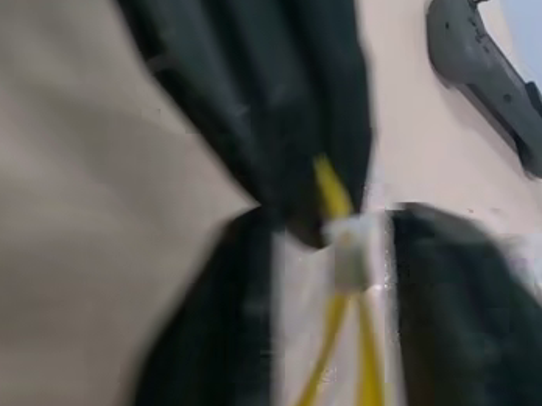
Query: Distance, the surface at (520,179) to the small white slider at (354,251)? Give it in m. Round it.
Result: 0.49
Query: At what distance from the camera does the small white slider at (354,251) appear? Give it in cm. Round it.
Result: 9
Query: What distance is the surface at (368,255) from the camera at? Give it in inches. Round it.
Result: 4
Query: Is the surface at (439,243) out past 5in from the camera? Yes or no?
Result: No
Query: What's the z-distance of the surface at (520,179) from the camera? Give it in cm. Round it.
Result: 54
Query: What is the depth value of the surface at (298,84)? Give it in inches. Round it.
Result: 4
